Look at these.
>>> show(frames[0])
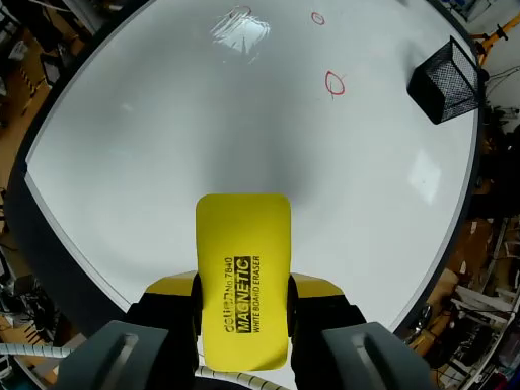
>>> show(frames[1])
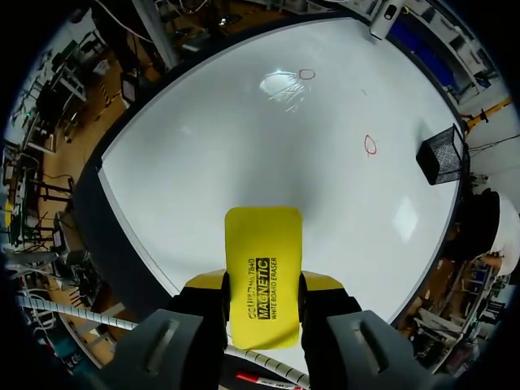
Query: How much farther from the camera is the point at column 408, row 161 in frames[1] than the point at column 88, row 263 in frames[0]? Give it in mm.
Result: 31
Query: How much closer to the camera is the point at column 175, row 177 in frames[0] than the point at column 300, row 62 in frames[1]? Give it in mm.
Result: 33
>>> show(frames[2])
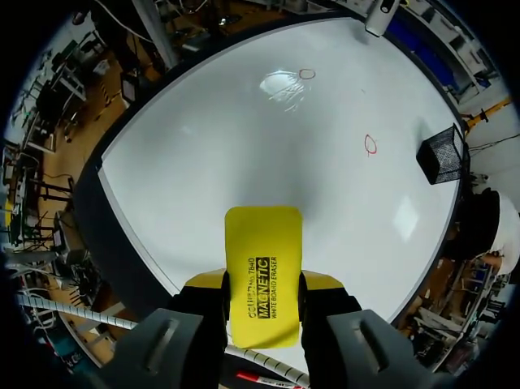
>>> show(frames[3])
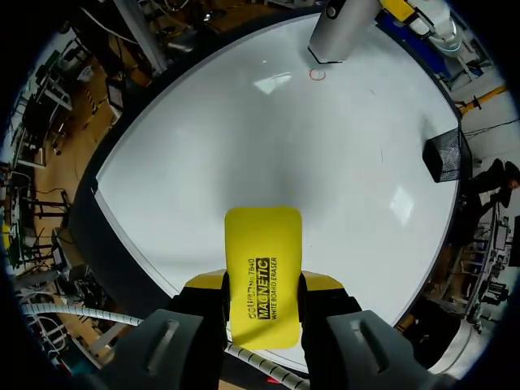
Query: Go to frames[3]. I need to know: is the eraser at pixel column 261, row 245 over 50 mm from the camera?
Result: yes
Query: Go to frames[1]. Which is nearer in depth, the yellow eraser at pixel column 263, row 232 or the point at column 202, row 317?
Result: point at column 202, row 317
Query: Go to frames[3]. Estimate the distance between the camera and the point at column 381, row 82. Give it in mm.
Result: 220
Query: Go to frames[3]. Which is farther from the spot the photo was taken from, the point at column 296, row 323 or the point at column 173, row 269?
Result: point at column 173, row 269
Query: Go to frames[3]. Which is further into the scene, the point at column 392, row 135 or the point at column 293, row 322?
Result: point at column 392, row 135
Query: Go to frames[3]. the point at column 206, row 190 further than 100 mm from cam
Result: yes
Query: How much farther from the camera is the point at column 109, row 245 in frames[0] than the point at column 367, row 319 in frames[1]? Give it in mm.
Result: 142
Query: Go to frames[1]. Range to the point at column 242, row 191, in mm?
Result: 204
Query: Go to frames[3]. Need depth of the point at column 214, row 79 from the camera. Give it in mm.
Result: 199
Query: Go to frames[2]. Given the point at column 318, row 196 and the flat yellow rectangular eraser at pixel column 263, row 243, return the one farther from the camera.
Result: point at column 318, row 196
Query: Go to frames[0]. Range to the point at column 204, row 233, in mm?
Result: 97
